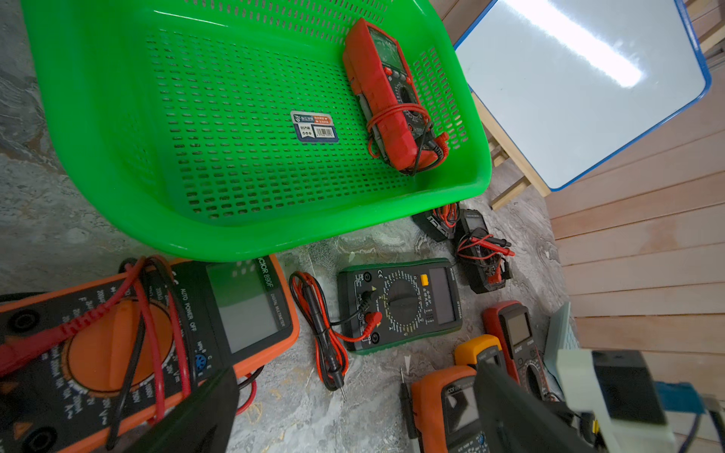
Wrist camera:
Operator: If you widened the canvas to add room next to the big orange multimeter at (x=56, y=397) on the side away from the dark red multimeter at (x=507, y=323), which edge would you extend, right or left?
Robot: left
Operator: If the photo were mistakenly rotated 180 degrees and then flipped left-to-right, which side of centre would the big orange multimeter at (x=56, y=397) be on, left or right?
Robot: left
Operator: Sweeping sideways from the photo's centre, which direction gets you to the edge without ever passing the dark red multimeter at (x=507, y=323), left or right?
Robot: left
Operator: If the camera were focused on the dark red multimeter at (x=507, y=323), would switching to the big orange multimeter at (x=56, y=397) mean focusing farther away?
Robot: no
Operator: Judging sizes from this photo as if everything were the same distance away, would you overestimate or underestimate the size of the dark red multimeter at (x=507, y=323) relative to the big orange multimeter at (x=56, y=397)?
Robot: underestimate
